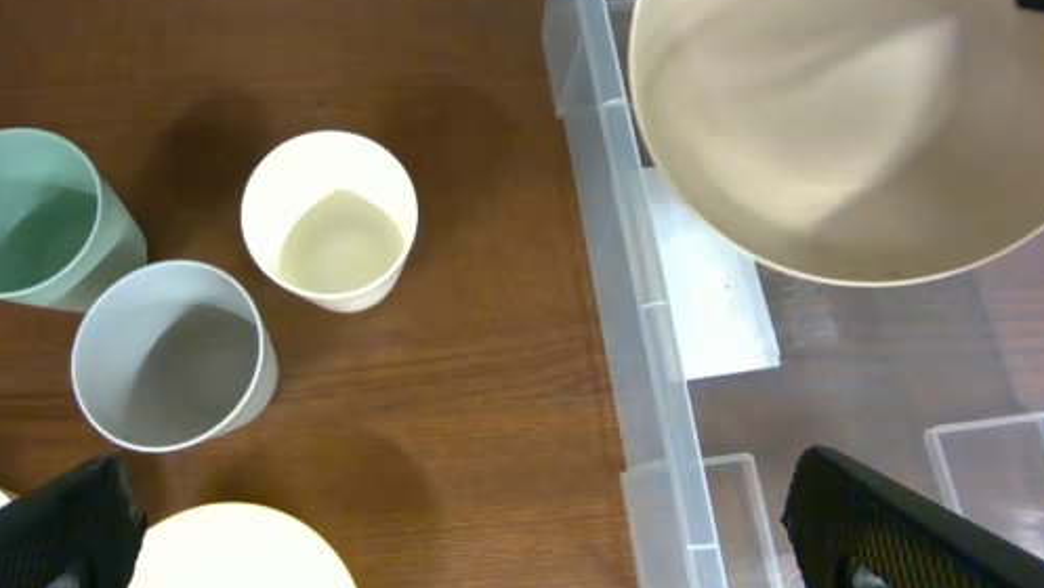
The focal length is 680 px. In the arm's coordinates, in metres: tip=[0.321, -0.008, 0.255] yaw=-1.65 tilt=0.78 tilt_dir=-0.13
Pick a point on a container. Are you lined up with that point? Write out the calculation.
Container: pixel (961, 379)
Spot straight below the gripper: (441, 479)
Gap right in the image: about 0.293 m
Gap up in the image: about 0.055 m
Image right, in the arm's axes = (cos(yaw), sin(yaw)) = (cos(-1.65), sin(-1.65)) = (-0.079, -0.997)
Image up, in the arm's axes = (-sin(yaw), cos(yaw)) = (0.997, -0.079)
Move = gap right * image right + gap up * image up = 0.293 * (-0.079, -0.997) + 0.055 * (0.997, -0.079) = (0.032, -0.296) m
Goal = tip + move = (0.321, -0.008) + (0.032, -0.296) = (0.353, -0.304) m
Length of the move = sqrt(0.032^2 + (-0.296)^2) = 0.298 m
Lined up (within 0.02 m)? 0.298 >= 0.02, so no
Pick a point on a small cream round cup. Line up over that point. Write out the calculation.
Small cream round cup: pixel (171, 349)
Spot straight below the gripper: (441, 479)
Gap right in the image: about -0.138 m
Gap up in the image: about 0.061 m
Image right, in the arm's axes = (cos(yaw), sin(yaw)) = (cos(-1.65), sin(-1.65)) = (-0.079, -0.997)
Image up, in the arm's axes = (-sin(yaw), cos(yaw)) = (0.997, -0.079)
Move = gap right * image right + gap up * image up = -0.138 * (-0.079, -0.997) + 0.061 * (0.997, -0.079) = (0.072, 0.133) m
Goal = tip + move = (0.321, -0.008) + (0.072, 0.133) = (0.393, 0.125) m
Length of the move = sqrt(0.072^2 + 0.133^2) = 0.151 m
Already lined up (within 0.02 m)? 0.151 >= 0.02, so no
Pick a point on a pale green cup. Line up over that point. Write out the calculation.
Pale green cup: pixel (28, 236)
Spot straight below the gripper: (441, 479)
Gap right in the image: about -0.216 m
Gap up in the image: about 0.116 m
Image right, in the arm's axes = (cos(yaw), sin(yaw)) = (cos(-1.65), sin(-1.65)) = (-0.079, -0.997)
Image up, in the arm's axes = (-sin(yaw), cos(yaw)) = (0.997, -0.079)
Move = gap right * image right + gap up * image up = -0.216 * (-0.079, -0.997) + 0.116 * (0.997, -0.079) = (0.133, 0.206) m
Goal = tip + move = (0.321, -0.008) + (0.133, 0.206) = (0.454, 0.198) m
Length of the move = sqrt(0.133^2 + 0.206^2) = 0.245 m
Already lined up (within 0.02 m)? 0.245 >= 0.02, so no
